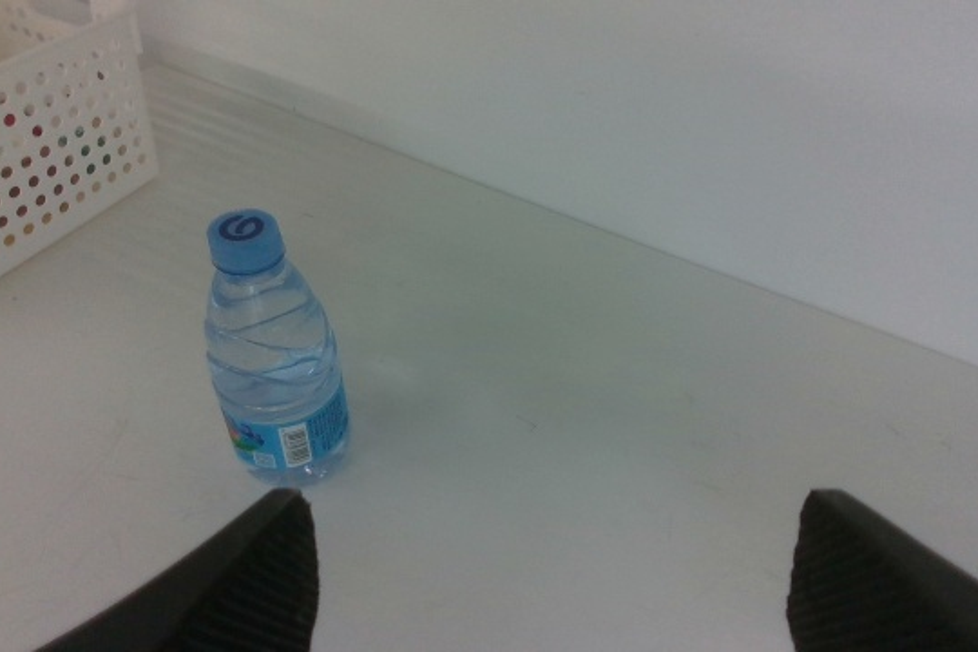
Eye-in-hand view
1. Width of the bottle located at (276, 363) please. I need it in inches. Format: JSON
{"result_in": 2.4}
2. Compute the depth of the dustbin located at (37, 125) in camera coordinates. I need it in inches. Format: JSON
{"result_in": 21.7}
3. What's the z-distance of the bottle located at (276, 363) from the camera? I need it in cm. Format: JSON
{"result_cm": 39.7}
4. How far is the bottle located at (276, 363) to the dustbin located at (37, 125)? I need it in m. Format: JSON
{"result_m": 0.298}
